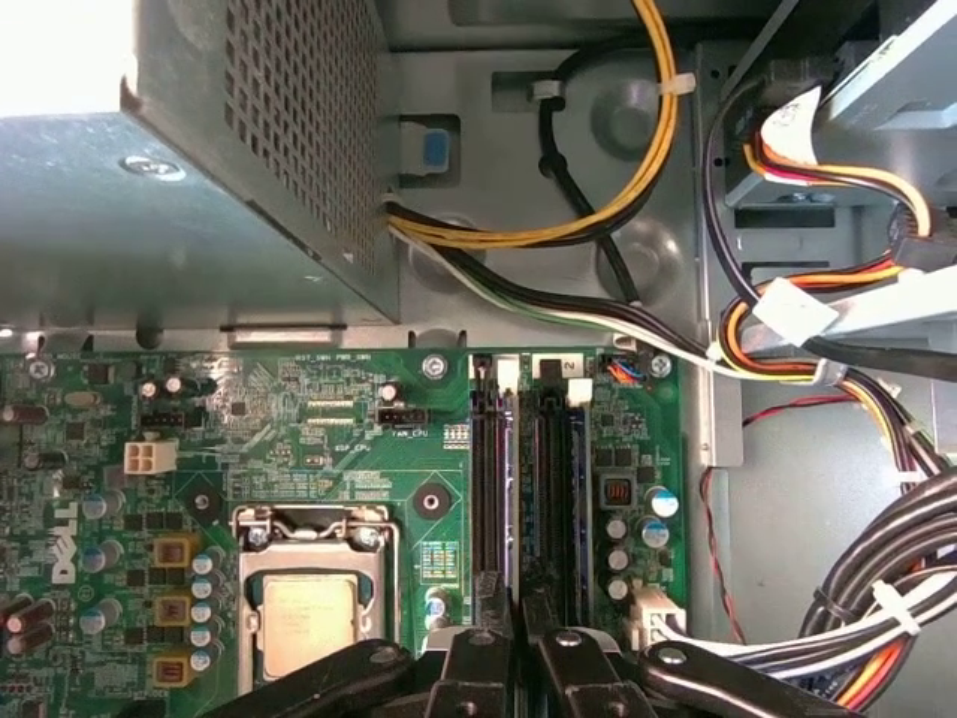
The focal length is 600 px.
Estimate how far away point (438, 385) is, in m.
0.19
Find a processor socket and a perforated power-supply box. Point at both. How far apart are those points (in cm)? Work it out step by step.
Processor socket: at (308, 621), depth: about 18.3 cm
Perforated power-supply box: at (195, 163), depth: about 6.7 cm
Offset across the image: about 10.4 cm
Depth offset = 18.3 - 6.7 = 11.6 cm
Distance = sqrt(offset across the image^2 + depth offset^2) = sqrt(10.4^2 + 11.6^2) = 15.6 cm
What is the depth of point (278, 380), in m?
0.19
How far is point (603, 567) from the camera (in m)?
0.18
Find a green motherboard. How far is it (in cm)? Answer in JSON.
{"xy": [299, 403], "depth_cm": 19.4}
